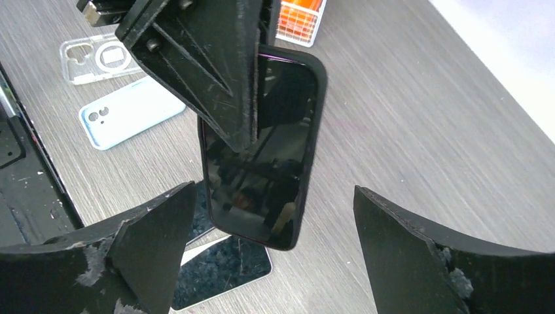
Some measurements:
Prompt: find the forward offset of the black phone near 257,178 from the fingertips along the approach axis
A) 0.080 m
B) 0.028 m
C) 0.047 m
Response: B

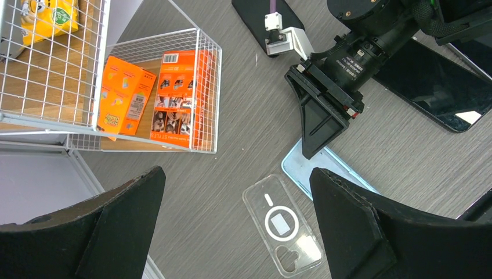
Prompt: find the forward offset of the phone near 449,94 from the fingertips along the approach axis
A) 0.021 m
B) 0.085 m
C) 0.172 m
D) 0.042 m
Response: C

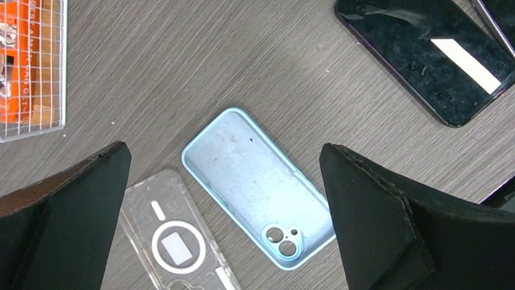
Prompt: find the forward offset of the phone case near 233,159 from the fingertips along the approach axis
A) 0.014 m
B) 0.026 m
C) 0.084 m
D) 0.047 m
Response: C

